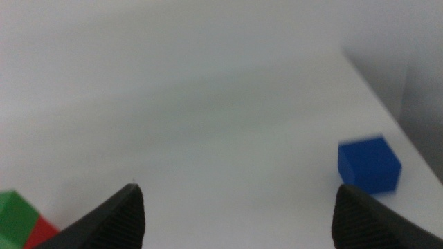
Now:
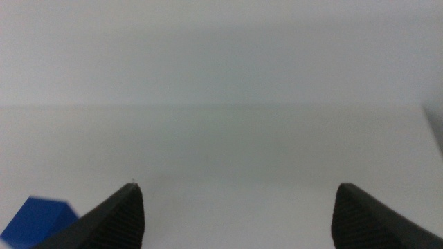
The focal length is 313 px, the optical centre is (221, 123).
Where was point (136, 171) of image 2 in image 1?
[79, 137]
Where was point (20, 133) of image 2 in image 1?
out of view
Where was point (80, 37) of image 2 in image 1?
out of view
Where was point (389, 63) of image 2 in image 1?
out of view
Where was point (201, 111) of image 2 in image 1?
[138, 70]
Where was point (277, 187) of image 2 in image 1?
[221, 117]
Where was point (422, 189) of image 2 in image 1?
[351, 88]
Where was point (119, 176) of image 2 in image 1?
[62, 145]
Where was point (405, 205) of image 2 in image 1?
[338, 103]
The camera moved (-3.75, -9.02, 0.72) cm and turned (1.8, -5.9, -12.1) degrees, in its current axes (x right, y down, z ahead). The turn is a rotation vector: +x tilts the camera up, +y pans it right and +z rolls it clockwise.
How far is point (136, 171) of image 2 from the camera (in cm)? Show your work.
Match in image 1: (79, 137)
Lens distortion: small
With the camera's turn undone = (79, 137) rotated by (-1.8, 5.9, 12.1) degrees = (115, 120)
Disparity in y = 120 - 171 = -51 px
Pixels from centre = 120 - 123 = -3 px
Depth = (focal length * move down - pixels from centre * move ahead) / disparity = (313 * (-9.02) - (-3) * 0.72) / (-51) = (-2823.26 - (-2.16)) / (-51) = -2821.1 / (-51) = 55.3 cm
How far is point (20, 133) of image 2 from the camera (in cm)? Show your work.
Match in image 1: out of view, so can't triangulate
Depth ≈ 66.0 cm
